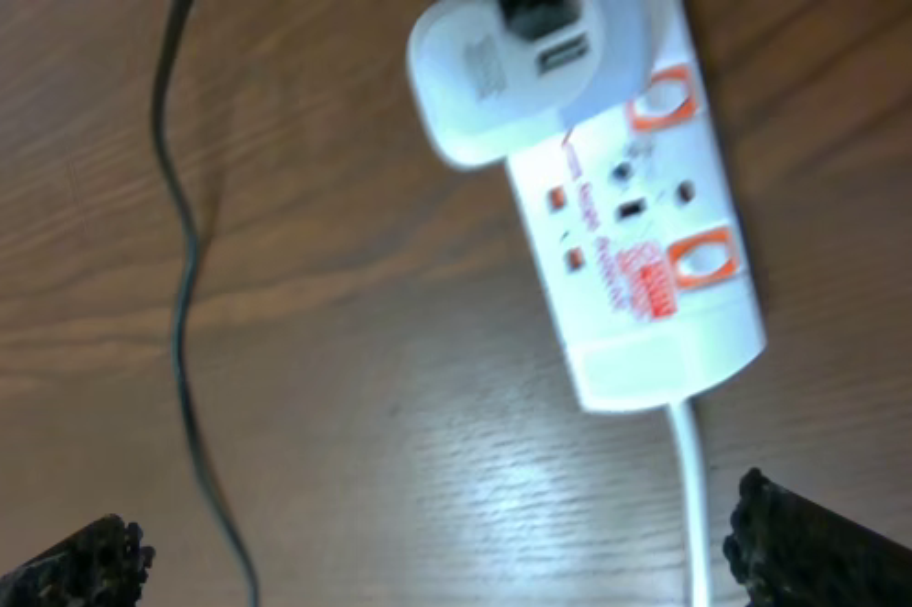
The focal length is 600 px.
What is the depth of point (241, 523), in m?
0.338
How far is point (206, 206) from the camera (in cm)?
28.9
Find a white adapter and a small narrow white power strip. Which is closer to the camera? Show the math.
White adapter: pixel (523, 65), depth ≈ 17.0 cm
Small narrow white power strip: pixel (619, 176), depth ≈ 19.9 cm
Comparison: 17.0 < 19.9
Answer: white adapter
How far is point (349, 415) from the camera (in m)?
0.293
